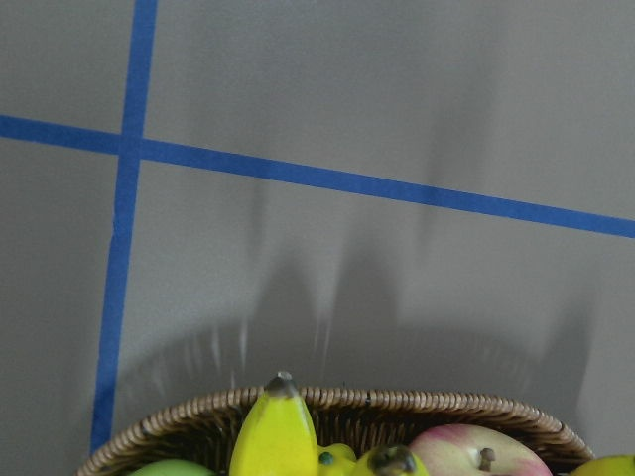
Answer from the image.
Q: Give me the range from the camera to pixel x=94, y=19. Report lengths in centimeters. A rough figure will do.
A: 21 centimetres
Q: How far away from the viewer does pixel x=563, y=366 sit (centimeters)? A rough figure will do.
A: 28 centimetres
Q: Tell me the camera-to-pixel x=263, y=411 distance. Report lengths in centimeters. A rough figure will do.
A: 18 centimetres
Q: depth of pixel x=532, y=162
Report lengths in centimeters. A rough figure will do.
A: 25 centimetres
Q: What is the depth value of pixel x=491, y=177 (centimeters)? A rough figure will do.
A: 25 centimetres
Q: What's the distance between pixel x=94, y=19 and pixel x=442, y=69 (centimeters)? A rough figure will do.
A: 17 centimetres
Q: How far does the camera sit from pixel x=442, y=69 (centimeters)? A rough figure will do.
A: 24 centimetres
